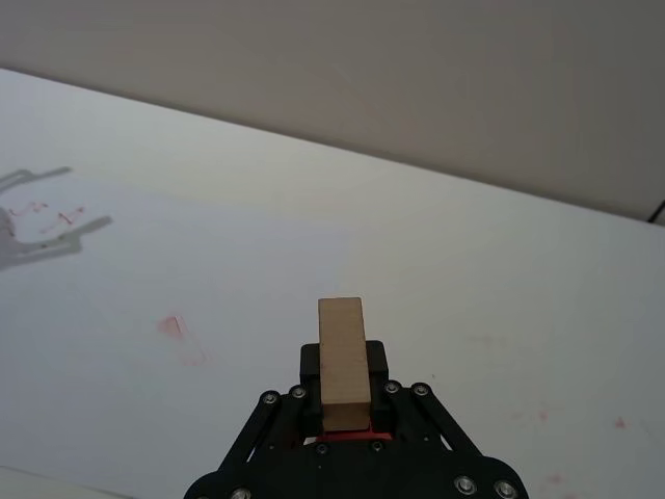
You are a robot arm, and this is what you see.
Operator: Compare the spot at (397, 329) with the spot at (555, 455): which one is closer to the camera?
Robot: The spot at (555, 455)
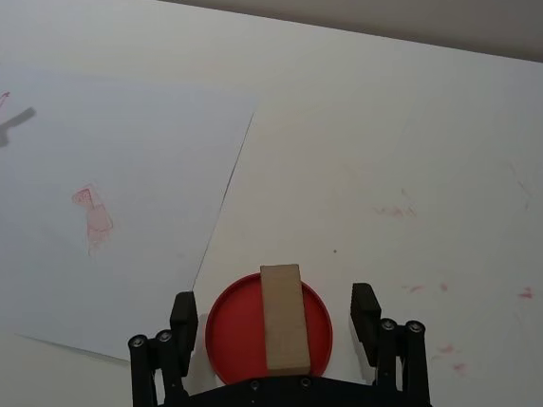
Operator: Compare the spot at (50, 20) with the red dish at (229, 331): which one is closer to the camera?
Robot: The red dish at (229, 331)
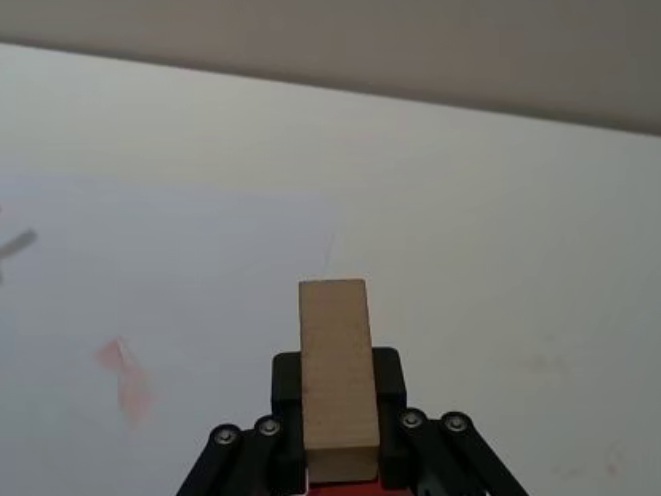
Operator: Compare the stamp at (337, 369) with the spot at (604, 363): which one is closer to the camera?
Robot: The stamp at (337, 369)
